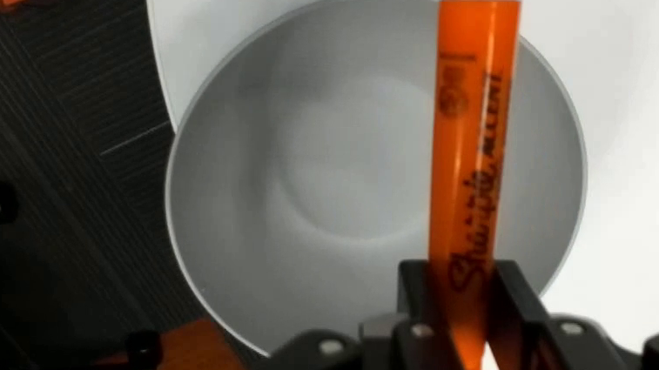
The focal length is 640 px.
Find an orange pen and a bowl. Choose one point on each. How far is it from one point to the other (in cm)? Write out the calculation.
Orange pen: at (473, 126), depth ≈ 14.9 cm
Bowl: at (345, 188), depth ≈ 31.5 cm
Difference in the image plane ≈ 2.9 cm
Depth difference = 31.5 − 14.9 = 16.6 cm
Total distance = √(difference in the image plane² + depth difference²) = √(2.9² + 16.6²) = 16.9 cm
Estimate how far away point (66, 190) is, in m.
1.115
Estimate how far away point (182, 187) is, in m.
0.257
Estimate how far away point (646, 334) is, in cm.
37.9
